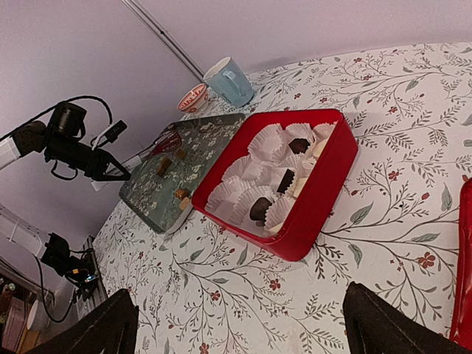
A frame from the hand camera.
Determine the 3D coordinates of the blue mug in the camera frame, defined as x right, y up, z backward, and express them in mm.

(-26, 213, -518)

